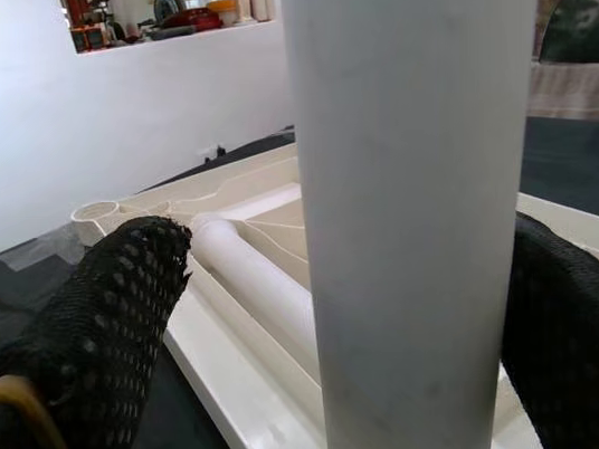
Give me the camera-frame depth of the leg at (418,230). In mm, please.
It's roughly 62 mm from the lens.
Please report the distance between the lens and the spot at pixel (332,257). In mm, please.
The spot at pixel (332,257) sits about 70 mm away.
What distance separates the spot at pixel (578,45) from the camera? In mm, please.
That's 901 mm.
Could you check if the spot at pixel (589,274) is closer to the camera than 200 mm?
yes
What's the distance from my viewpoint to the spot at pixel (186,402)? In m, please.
0.265 m or so.
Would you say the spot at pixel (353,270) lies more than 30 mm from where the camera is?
yes
